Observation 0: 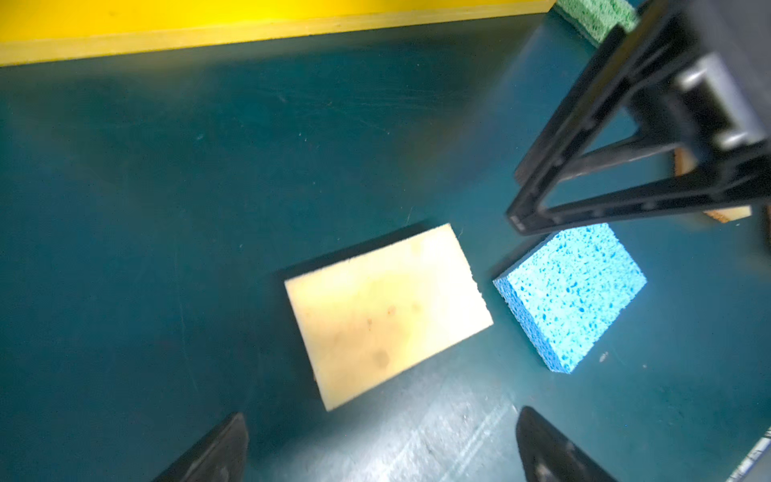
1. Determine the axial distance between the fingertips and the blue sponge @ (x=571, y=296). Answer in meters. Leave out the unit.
0.11
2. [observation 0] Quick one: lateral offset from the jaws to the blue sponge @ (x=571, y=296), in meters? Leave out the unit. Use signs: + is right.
+0.15
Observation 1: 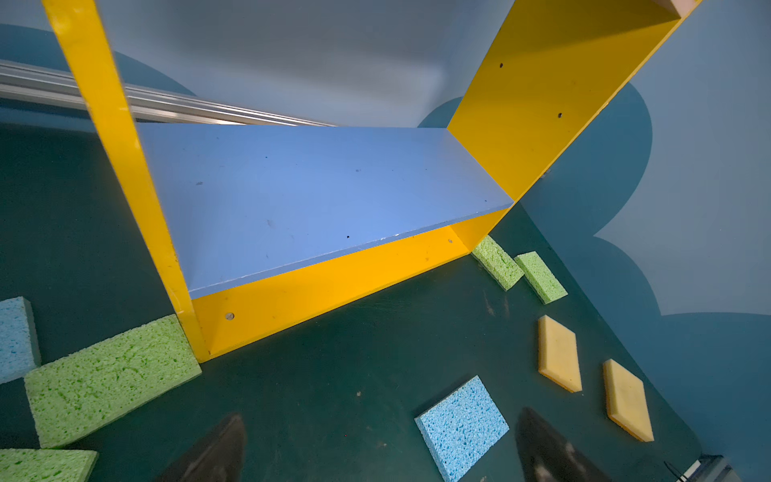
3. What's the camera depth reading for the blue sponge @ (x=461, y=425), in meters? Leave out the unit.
0.35
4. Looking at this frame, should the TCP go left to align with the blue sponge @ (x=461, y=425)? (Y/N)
N
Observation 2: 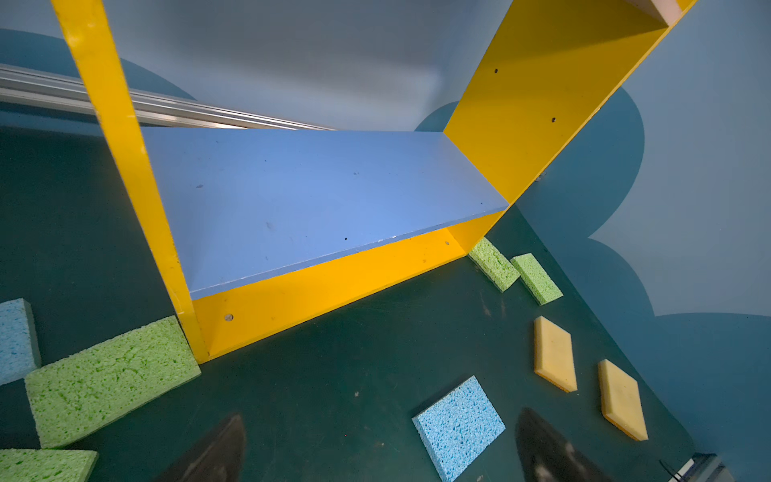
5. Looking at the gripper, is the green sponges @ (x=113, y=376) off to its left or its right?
left
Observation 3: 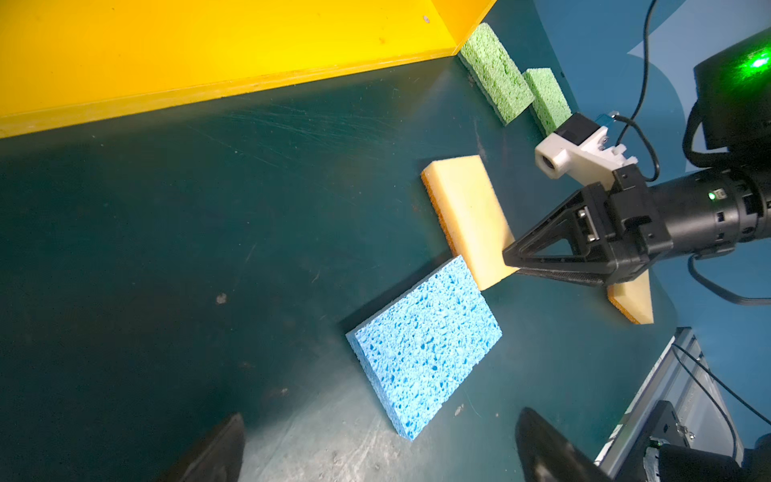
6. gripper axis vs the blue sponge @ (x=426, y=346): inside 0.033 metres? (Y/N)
N
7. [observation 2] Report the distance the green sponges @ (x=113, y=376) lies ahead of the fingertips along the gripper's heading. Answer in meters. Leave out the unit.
0.13
